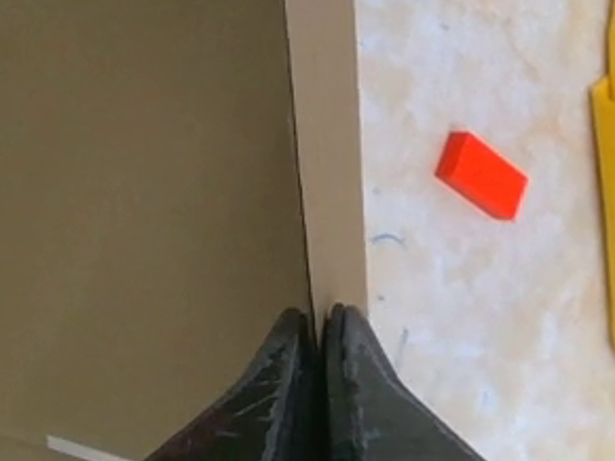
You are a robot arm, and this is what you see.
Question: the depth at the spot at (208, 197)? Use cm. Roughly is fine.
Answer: It's roughly 20 cm from the lens.

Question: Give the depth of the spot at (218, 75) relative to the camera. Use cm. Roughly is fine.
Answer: Roughly 19 cm from the viewpoint.

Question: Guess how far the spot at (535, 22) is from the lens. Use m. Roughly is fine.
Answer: Its depth is about 0.48 m.

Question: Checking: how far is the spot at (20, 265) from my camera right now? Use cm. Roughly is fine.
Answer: Roughly 25 cm from the viewpoint.

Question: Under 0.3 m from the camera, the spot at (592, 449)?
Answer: no

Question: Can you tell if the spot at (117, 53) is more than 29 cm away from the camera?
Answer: no

